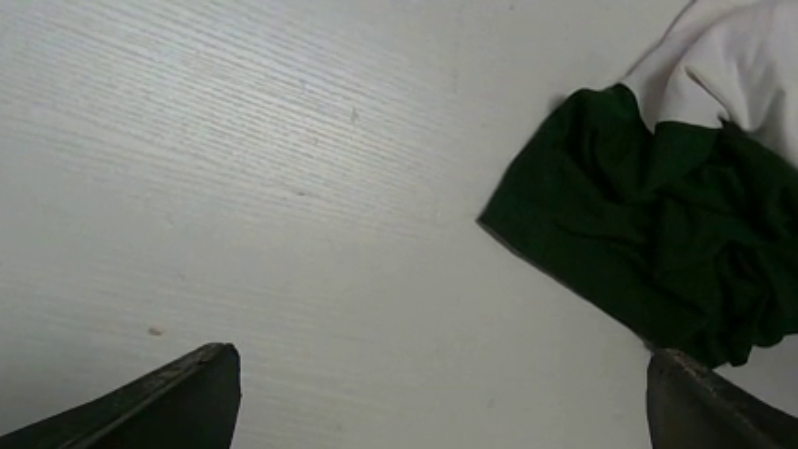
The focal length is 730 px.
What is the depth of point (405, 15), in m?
0.404
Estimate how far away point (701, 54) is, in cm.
44.9
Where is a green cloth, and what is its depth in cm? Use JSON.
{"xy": [679, 226], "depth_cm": 46.4}
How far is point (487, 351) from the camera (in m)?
0.448
